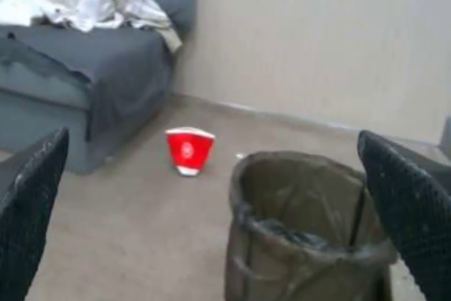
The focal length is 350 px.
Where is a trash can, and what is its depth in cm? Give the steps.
Location: (311, 254)
Edge pixels: (226, 257), (389, 266)
Size in the image = sqrt((389 - 226)**2 + (266 - 257)**2) = 163 px
True size ~ 21.6 cm
Depth = focal length * true size / size in the image = 350 * 21.6 / 163 = 46.4 cm
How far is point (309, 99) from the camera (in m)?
1.512
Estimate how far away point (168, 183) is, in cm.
103.8
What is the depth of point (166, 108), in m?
1.517
